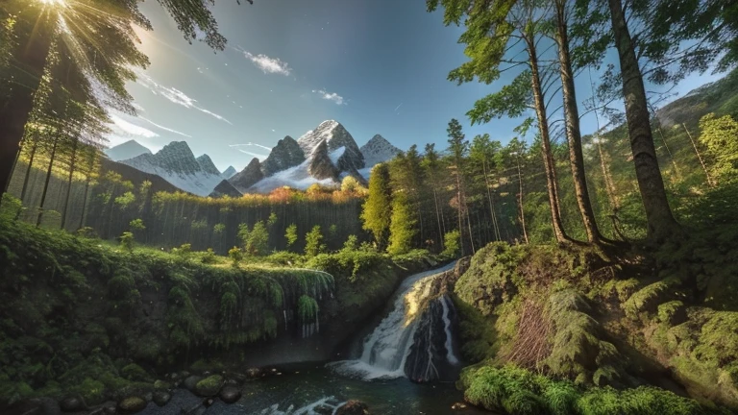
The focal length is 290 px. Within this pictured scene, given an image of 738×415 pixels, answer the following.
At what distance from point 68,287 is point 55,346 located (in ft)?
5.29

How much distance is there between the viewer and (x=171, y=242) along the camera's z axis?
119 ft

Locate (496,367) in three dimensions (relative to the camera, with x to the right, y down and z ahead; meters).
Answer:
(3.60, 4.53, 8.07)

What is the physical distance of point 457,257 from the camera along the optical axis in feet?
87.9

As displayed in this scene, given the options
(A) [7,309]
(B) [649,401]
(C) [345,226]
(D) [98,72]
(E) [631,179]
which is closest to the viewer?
(B) [649,401]

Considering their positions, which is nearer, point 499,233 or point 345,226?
point 499,233

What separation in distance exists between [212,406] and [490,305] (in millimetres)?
9622

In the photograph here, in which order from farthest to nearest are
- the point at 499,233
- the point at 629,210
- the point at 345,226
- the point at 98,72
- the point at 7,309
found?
the point at 345,226 > the point at 499,233 > the point at 629,210 > the point at 98,72 > the point at 7,309

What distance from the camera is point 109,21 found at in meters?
7.50

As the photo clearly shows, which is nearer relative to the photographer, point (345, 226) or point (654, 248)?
point (654, 248)

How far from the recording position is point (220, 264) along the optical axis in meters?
13.7

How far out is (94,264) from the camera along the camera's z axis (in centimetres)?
874

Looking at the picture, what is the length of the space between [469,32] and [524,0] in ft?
5.00

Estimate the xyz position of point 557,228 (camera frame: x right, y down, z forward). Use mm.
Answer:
(5762, 630, 8703)

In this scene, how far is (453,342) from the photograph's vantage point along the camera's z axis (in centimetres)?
1105

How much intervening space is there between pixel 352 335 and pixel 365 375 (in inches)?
151

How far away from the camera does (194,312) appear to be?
1045cm

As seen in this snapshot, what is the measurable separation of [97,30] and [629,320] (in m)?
15.5

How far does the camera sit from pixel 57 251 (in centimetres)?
809

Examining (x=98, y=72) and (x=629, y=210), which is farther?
(x=629, y=210)

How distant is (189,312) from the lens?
10.2 metres

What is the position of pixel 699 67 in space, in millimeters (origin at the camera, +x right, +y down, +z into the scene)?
(8649, -3664, 7473)

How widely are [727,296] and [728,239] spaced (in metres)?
1.23
